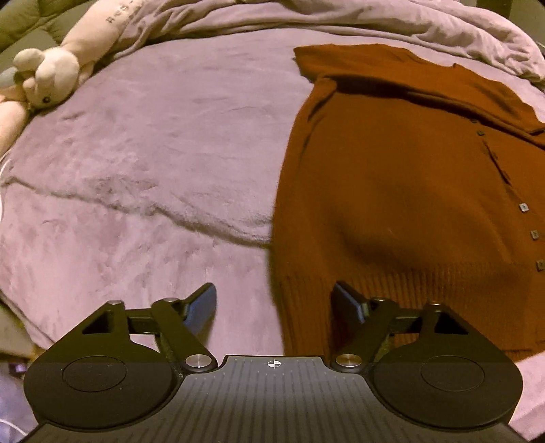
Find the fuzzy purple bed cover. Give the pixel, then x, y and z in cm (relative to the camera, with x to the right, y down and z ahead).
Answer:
[136,170], at (-12.5, -5.0, 20.7)

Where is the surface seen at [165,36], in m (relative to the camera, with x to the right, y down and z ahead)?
(-0.303, -0.534, 0.524)

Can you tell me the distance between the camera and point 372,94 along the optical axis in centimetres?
25.8

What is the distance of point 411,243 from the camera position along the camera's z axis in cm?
15.1

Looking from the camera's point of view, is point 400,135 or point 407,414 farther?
point 400,135

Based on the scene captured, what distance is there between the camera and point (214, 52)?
408 mm

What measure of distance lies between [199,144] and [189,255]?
0.374ft

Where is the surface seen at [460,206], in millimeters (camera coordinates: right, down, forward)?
(144, -15, 158)

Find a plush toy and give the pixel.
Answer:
[53,68]

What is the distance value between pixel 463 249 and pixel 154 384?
18.7cm

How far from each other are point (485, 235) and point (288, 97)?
0.255 metres

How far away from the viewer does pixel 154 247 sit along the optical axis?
7.16 inches

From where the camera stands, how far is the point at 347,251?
160 millimetres

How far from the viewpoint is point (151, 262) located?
0.579 ft

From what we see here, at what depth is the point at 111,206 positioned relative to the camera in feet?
0.663

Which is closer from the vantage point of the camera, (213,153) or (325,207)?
(325,207)

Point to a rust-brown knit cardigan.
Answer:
(391, 176)

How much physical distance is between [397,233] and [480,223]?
7.7 cm

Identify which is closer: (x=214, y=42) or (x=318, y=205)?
(x=318, y=205)

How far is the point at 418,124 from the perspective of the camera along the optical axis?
0.725ft
